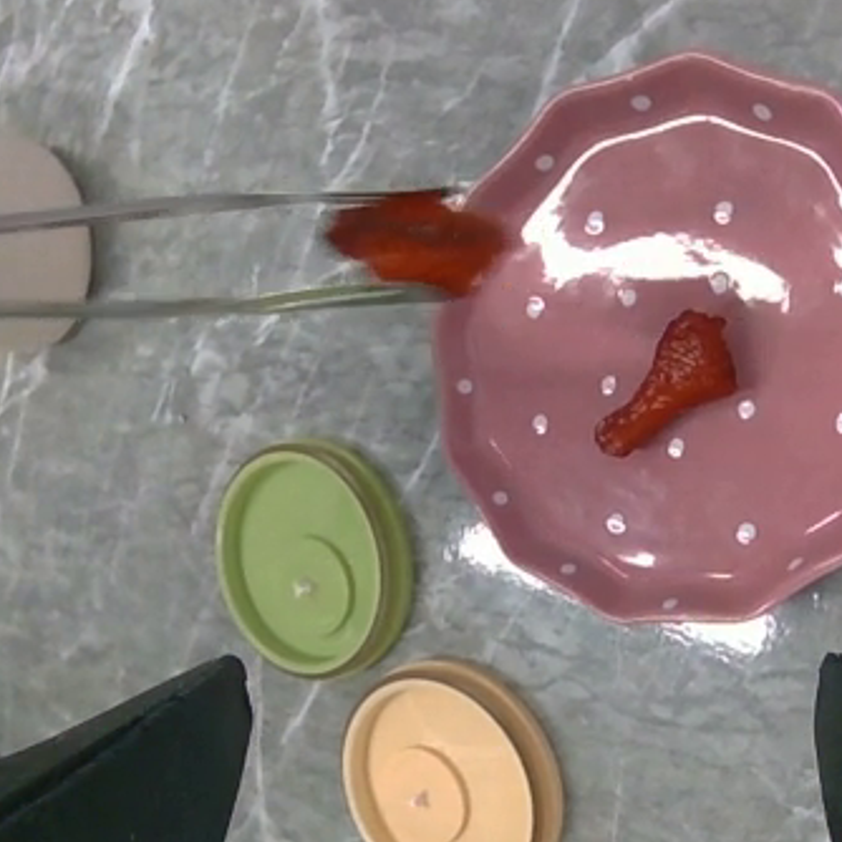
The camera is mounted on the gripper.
### How far across, left or right, is the pink dotted plate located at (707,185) from the jaws? Report lengths in mm. A rough figure will do.
right: 54 millimetres

### From the tips of the fingers, how far is it to the green lid located at (316,558)? Report lengths in mm. A rough figure will do.
328 millimetres

### I need the approach-axis distance from the fingertips to the pink dotted plate. Report lengths in mm. A rough figure will do.
239 millimetres

